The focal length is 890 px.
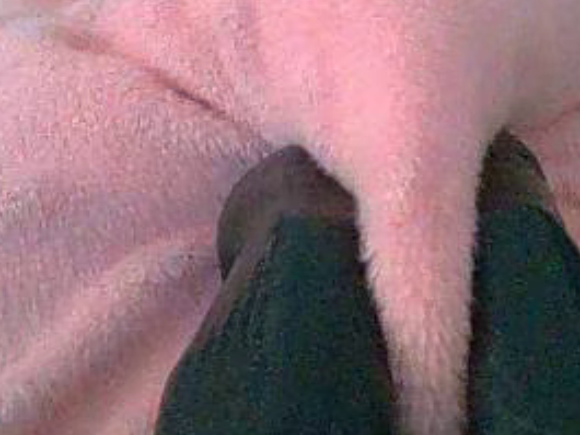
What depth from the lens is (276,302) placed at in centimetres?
6.6

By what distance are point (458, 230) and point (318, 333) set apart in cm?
1.5

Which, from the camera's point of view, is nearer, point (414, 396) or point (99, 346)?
point (414, 396)

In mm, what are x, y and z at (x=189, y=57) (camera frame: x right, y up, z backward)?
(-13, 20, -110)

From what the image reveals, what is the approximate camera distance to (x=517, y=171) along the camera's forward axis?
78 mm

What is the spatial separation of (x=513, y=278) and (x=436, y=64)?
2.3cm

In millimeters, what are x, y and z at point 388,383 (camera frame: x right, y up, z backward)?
(7, -12, -64)

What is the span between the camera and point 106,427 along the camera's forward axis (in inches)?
3.61

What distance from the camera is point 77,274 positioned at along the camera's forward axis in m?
0.10

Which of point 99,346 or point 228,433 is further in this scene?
point 99,346

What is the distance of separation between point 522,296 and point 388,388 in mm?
12

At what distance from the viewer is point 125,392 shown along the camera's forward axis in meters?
0.09

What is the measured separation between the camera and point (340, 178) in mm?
78

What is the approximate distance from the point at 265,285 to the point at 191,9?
0.06 meters

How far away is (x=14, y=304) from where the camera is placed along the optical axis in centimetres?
10.1

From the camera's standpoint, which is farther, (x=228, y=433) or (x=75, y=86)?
(x=75, y=86)

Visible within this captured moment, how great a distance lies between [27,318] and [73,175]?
0.02m

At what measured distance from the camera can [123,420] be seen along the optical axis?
3.60 inches

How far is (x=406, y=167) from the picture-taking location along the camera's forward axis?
7.2cm

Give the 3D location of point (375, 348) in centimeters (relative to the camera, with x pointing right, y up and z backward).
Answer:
(0.6, -0.9, -6.5)

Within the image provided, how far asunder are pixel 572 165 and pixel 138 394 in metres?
0.06
